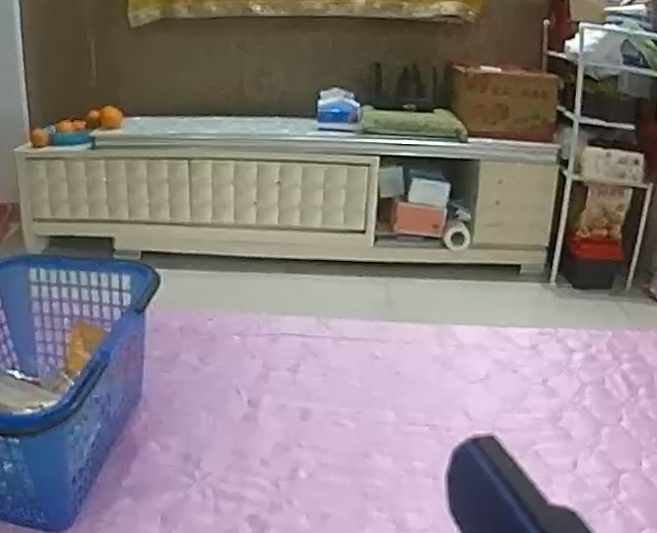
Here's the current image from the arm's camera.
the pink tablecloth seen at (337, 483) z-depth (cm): 47
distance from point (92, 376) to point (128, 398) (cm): 13
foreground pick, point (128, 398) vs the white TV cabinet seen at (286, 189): point (128, 398)
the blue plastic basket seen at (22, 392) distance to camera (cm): 41
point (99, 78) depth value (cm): 202
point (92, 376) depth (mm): 379
